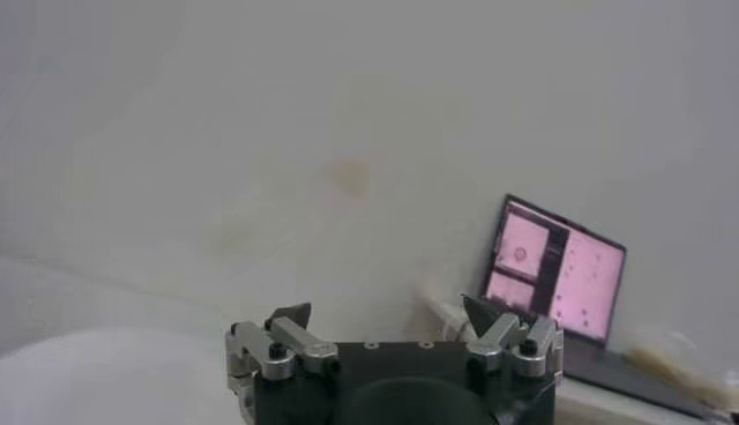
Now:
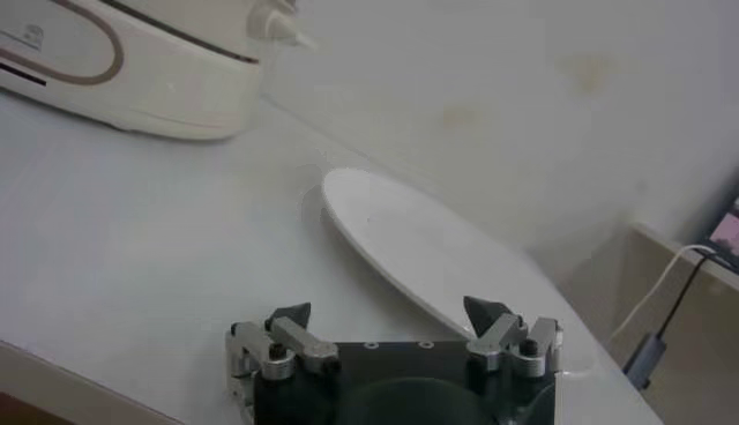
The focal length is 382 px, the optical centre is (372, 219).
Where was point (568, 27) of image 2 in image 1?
[319, 140]
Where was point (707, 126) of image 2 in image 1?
[457, 203]
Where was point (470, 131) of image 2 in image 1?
[252, 244]
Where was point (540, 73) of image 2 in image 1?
[305, 182]
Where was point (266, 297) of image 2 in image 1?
out of view
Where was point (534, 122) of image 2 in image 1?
[311, 226]
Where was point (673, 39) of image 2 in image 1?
[408, 140]
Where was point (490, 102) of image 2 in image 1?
[264, 214]
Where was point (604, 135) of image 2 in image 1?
[377, 225]
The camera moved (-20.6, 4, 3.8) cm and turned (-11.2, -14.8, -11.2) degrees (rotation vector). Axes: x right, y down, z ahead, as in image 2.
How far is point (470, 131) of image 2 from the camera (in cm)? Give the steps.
Same point in image 1: (252, 244)
Lens distortion: small
Without the rotation = (252, 244) rotated by (11.2, 14.8, 11.2) degrees = (358, 156)
Disparity in x = 358 - 470 = -112 px
Pixels from centre = 358 - 372 = -14 px
Depth = (focal length * move right - pixels from centre * move ahead) / disparity = (382 * (-20.6) - (-14) * 3.8) / (-112) = (-7869.2 - (-53.2)) / (-112) = -7816 / (-112) = 69.8 cm
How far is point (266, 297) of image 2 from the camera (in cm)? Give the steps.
Same point in image 1: out of view, so can't triangulate
Depth ≈ 22.1 cm
